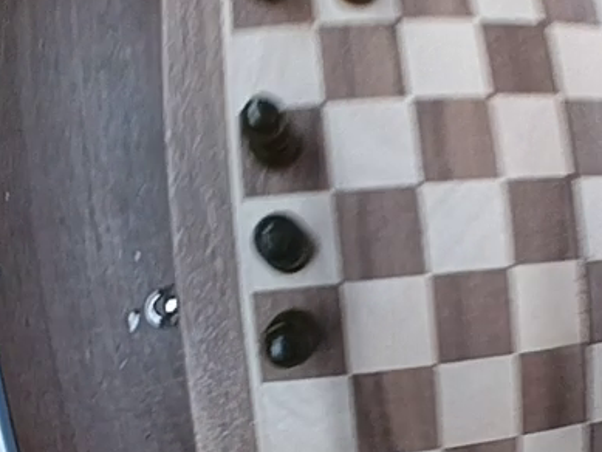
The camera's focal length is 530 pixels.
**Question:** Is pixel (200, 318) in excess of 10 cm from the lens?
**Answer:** Yes.

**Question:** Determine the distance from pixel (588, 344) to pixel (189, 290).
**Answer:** ~14.4 cm.

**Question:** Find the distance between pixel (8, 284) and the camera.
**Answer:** ~19.8 cm.

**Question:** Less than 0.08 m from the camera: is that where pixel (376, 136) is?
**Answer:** No.

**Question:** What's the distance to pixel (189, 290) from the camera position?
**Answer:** ~17.2 cm.

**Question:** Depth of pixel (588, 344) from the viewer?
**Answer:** ~16.8 cm.

